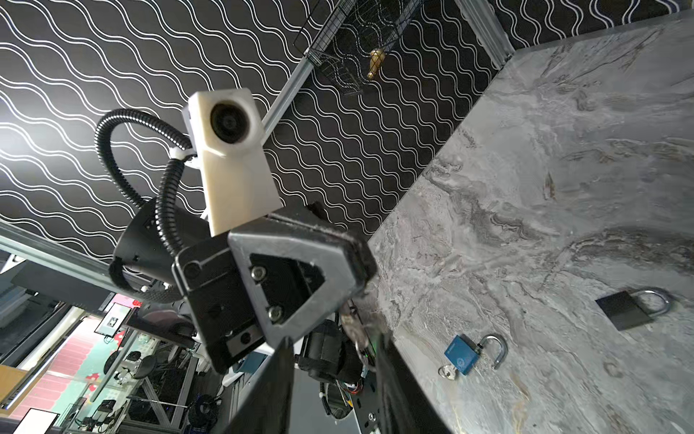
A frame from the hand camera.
The key located at (448, 372) closer than 63 cm to the lens? Answer yes or no.
yes

Give me the depth of the spot at (247, 157).
14.9 cm

How far does the spot at (398, 149) lie from the point of view of this shot?
69.1 cm

